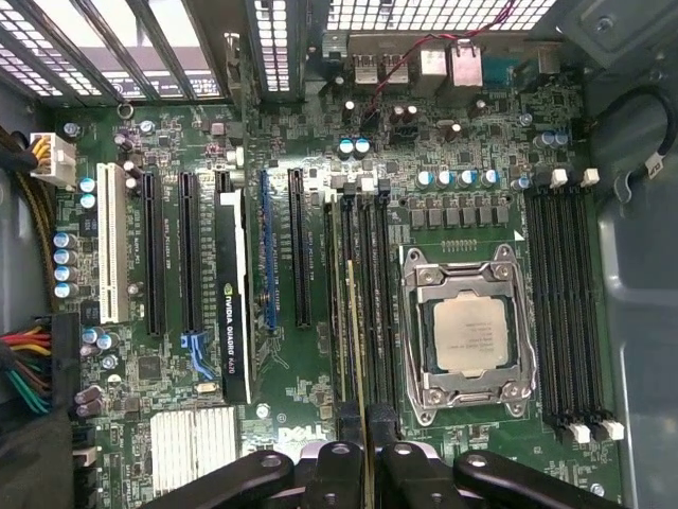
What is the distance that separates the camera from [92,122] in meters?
0.239

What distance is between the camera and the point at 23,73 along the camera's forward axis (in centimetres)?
20.2

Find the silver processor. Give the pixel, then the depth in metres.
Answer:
(468, 334), 0.242 metres

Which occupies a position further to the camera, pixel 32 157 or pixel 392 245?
pixel 392 245

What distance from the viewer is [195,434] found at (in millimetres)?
224

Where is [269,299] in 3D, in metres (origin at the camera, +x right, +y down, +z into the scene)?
(-0.038, 0.022, 0.233)

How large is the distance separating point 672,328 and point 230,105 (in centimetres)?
27.1

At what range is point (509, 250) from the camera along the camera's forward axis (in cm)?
25.3

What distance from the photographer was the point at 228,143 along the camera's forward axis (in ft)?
0.804

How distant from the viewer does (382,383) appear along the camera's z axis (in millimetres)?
242

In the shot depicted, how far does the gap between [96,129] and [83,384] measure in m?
0.144

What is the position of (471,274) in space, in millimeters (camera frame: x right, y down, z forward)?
(79, 8, 247)

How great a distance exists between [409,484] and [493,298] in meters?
0.172

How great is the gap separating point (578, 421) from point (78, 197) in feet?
1.027

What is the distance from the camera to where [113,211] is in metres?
0.222

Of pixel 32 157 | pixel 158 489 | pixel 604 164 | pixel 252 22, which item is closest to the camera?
pixel 252 22

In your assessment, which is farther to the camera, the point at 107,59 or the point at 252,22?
the point at 107,59

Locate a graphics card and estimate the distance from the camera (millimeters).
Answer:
(234,298), 171 millimeters

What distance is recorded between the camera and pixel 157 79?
21.8cm
